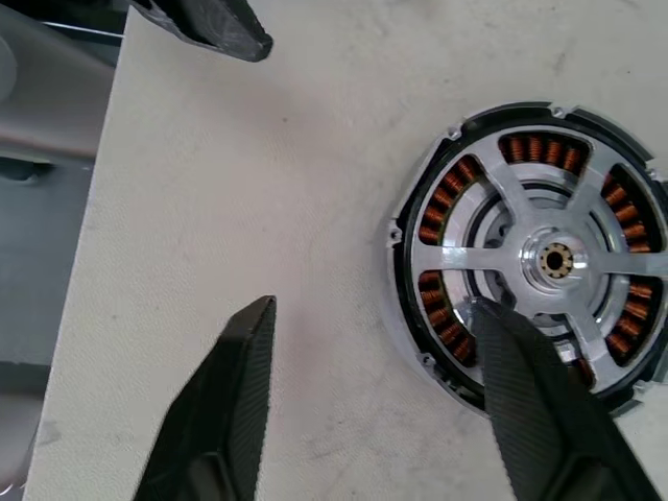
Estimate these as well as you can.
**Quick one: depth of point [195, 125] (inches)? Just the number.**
5.3

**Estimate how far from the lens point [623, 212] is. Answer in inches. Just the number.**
4.7

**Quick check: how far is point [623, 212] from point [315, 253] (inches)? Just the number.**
3.6

